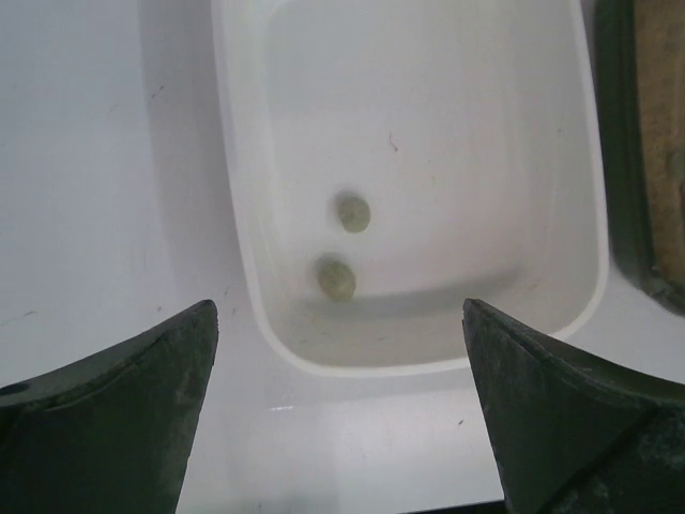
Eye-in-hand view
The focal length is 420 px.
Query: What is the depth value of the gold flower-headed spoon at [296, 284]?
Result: I can't tell, because I don't see any gold flower-headed spoon.
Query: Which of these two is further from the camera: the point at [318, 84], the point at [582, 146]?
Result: the point at [318, 84]
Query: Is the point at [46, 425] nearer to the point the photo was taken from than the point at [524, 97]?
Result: yes
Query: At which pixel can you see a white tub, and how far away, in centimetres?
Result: [247, 214], 29.9 centimetres
